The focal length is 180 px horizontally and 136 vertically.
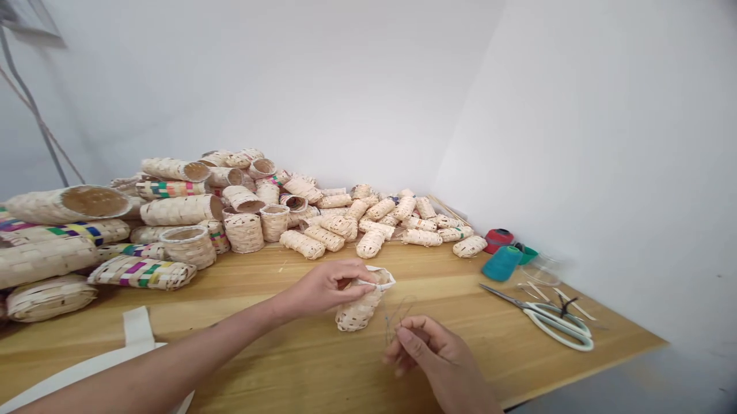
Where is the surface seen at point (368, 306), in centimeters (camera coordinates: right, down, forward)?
(0.4, 18.1, 25.1)

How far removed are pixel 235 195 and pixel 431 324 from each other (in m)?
0.486

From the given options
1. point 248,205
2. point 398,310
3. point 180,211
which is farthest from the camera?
point 248,205

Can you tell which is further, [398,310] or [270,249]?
[270,249]

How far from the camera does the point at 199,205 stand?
38.5 centimetres

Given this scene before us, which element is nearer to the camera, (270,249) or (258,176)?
(270,249)

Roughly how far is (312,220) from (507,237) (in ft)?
1.855

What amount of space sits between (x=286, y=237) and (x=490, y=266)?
1.609 feet

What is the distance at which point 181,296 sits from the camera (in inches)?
11.38

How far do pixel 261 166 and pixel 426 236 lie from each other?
58.8 cm

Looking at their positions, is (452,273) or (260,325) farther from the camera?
(452,273)

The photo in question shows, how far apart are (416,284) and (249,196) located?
462 mm

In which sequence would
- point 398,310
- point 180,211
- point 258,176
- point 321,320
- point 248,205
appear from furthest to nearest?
point 258,176 → point 248,205 → point 180,211 → point 398,310 → point 321,320

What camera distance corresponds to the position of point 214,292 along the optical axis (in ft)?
0.998

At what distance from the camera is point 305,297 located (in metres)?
0.209

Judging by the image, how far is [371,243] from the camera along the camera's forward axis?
1.468 feet

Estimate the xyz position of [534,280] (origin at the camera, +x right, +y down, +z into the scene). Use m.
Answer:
(0.419, 0.241, 0.453)

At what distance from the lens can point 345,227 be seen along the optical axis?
0.443 metres

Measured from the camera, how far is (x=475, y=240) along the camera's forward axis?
1.724 feet

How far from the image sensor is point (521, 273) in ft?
1.552

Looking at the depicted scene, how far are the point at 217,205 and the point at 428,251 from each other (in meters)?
0.575

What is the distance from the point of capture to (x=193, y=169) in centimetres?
44.2

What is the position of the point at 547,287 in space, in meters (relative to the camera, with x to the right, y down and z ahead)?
(0.426, 0.249, 0.428)
